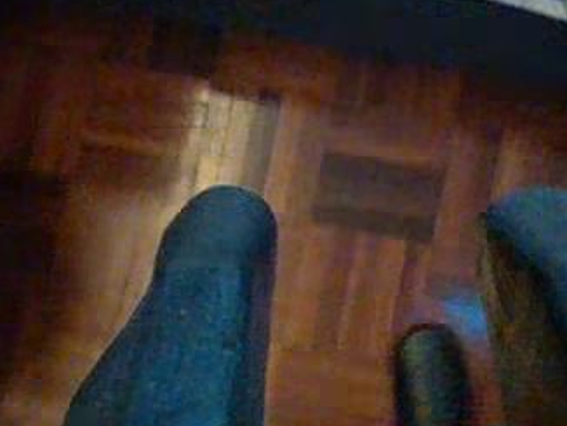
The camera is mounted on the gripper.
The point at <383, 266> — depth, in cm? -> 69 centimetres
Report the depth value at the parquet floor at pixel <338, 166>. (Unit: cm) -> 70 centimetres
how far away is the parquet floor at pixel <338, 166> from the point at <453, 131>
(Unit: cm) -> 12 centimetres
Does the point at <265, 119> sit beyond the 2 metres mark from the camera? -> no
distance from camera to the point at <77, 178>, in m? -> 0.75 metres
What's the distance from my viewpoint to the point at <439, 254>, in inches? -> 27 inches
